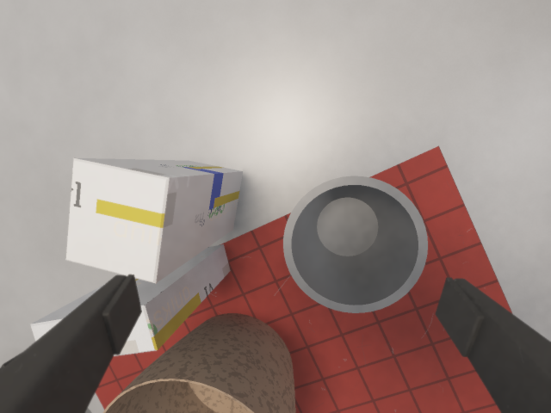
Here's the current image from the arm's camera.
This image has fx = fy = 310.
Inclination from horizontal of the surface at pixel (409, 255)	83°
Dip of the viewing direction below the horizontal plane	78°
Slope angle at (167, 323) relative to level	90°
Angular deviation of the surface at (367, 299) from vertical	5°
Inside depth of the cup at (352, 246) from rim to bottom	50 millimeters
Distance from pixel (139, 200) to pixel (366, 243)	148 millimeters
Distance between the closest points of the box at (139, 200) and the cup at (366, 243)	42 millimeters
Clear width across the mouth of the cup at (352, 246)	64 millimeters
